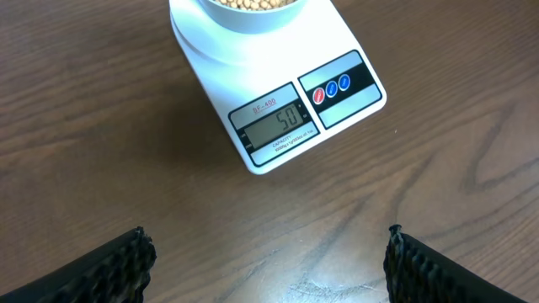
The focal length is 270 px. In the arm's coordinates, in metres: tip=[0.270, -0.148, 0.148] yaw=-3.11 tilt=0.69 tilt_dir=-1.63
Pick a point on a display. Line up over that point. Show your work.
Display: at (285, 119)
Spot straight below the gripper: (257, 227)
Offset right in the image ≈ 0.023 m
Offset up in the image ≈ 0.096 m
Image right, in the arm's axes = (cos(yaw), sin(yaw)) = (cos(-3.11), sin(-3.11)) = (-1.000, -0.032)
Image up, in the arm's axes = (-sin(yaw), cos(yaw)) = (0.032, -1.000)
Move = offset right × image right + offset up × image up = 0.023 × (-1.000, -0.032) + 0.096 × (0.032, -1.000) = (-0.020, -0.097) m
New position = tip + move = (0.270, -0.148) + (-0.020, -0.097) = (0.250, -0.245) m
Length of the move = √((-0.020)² + (-0.097)²) = 0.099 m
Lined up already (within 0.02 m)? 0.099 ≥ 0.02, so no
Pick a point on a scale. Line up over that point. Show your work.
Scale: at (289, 79)
Spot straight below the gripper: (257, 227)
Offset right in the image ≈ 0.026 m
Offset up in the image ≈ 0.133 m
Image right, in the arm's axes = (cos(yaw), sin(yaw)) = (cos(-3.11), sin(-3.11)) = (-1.000, -0.032)
Image up, in the arm's axes = (-sin(yaw), cos(yaw)) = (0.032, -1.000)
Move = offset right × image right + offset up × image up = 0.026 × (-1.000, -0.032) + 0.133 × (0.032, -1.000) = (-0.022, -0.134) m
New position = tip + move = (0.270, -0.148) + (-0.022, -0.134) = (0.248, -0.282) m
Length of the move = √((-0.022)² + (-0.134)²) = 0.136 m
Lined up already (within 0.02 m)? 0.136 ≥ 0.02, so no
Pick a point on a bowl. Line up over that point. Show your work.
Bowl: at (242, 21)
Spot straight below the gripper: (257, 227)
Offset right in the image ≈ -0.016 m
Offset up in the image ≈ 0.155 m
Image right, in the arm's axes = (cos(yaw), sin(yaw)) = (cos(-3.11), sin(-3.11)) = (-1.000, -0.032)
Image up, in the arm's axes = (-sin(yaw), cos(yaw)) = (0.032, -1.000)
Move = offset right × image right + offset up × image up = -0.016 × (-1.000, -0.032) + 0.155 × (0.032, -1.000) = (0.021, -0.154) m
New position = tip + move = (0.270, -0.148) + (0.021, -0.154) = (0.291, -0.302) m
Length of the move = √(0.021² + (-0.154)²) = 0.155 m
Lined up already (within 0.02 m)? 0.155 ≥ 0.02, so no
